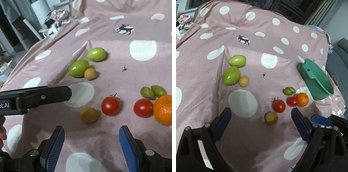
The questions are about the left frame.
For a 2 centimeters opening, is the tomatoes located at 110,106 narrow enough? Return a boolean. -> False
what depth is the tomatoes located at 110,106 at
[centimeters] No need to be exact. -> Around 19 centimeters.
